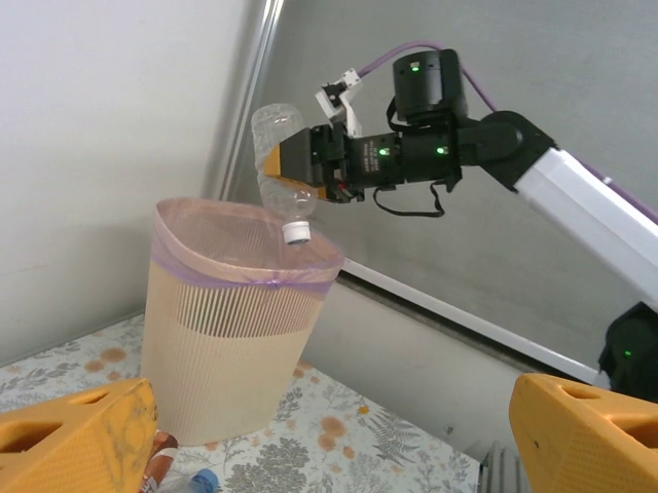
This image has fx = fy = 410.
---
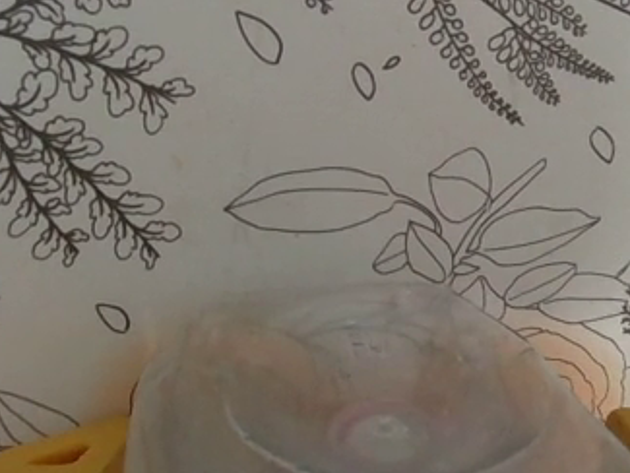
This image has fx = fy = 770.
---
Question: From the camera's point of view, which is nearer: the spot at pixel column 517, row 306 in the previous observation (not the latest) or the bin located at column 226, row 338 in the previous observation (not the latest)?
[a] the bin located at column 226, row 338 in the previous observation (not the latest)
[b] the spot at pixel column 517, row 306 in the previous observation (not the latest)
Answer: a

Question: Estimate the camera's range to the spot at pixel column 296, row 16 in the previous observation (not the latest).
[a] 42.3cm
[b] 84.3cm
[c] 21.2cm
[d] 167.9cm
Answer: b

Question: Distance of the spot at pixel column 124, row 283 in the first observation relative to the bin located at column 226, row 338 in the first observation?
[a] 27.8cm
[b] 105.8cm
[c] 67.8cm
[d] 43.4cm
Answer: d

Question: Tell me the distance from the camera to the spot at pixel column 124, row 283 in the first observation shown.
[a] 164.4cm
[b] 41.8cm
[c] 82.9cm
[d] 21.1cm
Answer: c

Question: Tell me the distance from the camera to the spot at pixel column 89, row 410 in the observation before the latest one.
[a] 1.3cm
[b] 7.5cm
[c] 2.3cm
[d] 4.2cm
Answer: b

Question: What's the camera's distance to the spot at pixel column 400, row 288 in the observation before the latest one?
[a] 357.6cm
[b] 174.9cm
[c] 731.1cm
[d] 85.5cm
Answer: d

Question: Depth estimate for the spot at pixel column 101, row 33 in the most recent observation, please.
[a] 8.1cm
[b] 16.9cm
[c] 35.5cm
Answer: a

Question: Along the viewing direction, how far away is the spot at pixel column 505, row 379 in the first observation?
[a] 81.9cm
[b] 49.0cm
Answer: a

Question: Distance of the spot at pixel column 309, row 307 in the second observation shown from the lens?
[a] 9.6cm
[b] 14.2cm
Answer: a

